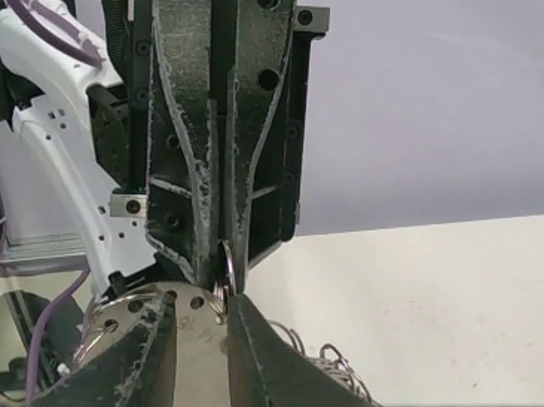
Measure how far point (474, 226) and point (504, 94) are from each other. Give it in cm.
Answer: Somewhere around 18.2 cm.
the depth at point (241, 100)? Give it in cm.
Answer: About 19.9 cm.
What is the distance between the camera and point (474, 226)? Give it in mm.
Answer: Around 836 mm.
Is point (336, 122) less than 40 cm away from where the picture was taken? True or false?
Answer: False
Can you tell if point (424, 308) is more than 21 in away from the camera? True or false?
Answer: True
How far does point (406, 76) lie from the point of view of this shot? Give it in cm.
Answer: Estimated at 79.5 cm.
